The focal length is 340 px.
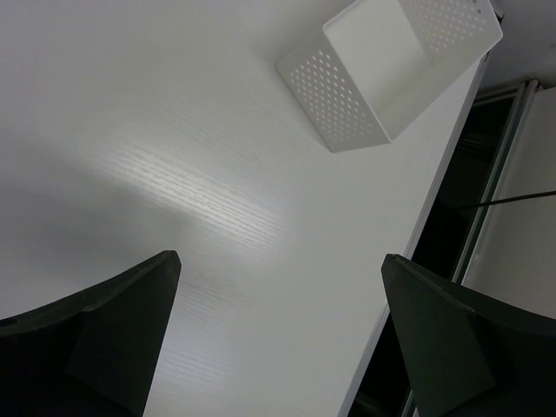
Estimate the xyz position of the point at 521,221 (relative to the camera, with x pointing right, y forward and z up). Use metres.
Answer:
(0.396, 0.565, -0.014)

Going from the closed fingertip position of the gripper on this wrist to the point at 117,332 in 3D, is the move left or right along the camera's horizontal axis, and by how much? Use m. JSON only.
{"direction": "left", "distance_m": 0.044}

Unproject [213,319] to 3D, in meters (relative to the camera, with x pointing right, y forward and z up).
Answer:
(-0.074, 0.357, -0.112)

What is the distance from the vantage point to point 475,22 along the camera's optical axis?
0.388 meters

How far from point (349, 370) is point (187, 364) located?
208 millimetres

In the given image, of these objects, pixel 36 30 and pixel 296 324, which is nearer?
pixel 36 30

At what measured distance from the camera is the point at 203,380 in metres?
0.358

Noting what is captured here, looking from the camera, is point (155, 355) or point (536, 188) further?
point (536, 188)

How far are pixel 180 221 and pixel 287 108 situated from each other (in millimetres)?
167

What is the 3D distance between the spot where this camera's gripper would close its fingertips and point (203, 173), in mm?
218

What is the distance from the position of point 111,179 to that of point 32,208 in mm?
66

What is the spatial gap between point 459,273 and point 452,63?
36.1cm

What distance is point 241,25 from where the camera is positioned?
0.350 meters

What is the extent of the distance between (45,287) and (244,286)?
18.2 centimetres

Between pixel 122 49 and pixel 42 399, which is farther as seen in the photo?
pixel 122 49

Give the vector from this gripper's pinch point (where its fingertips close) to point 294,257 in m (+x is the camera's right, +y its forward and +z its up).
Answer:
(0.014, 0.243, -0.030)

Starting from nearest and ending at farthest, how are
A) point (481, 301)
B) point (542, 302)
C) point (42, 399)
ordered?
point (42, 399), point (481, 301), point (542, 302)

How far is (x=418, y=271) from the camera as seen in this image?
0.380 ft

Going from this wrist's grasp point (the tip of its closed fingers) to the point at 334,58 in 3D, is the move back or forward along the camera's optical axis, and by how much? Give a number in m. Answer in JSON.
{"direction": "forward", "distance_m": 0.143}

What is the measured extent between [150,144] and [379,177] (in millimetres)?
273

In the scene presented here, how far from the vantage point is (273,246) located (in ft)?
1.248

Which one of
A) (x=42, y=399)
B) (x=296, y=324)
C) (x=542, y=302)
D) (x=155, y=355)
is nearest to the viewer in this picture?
(x=42, y=399)

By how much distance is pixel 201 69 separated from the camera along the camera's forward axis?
0.336 meters

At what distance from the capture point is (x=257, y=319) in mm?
378

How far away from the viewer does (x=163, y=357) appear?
33.9 centimetres

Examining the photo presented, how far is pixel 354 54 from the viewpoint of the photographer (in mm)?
409

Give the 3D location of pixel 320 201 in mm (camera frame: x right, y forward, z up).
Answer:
(42, 401, 13)
